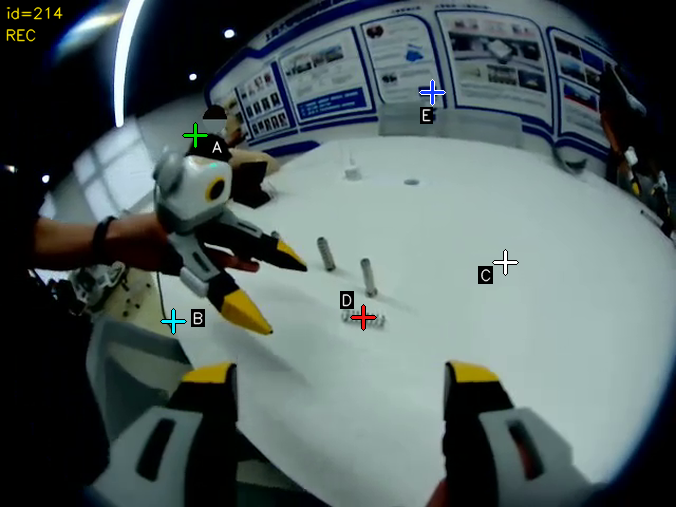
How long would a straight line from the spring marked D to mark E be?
approx. 216.1 cm
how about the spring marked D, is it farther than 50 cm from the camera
no
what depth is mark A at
approx. 324.1 cm
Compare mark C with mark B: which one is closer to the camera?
mark C
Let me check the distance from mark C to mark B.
approx. 59.8 cm
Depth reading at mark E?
approx. 145.9 cm
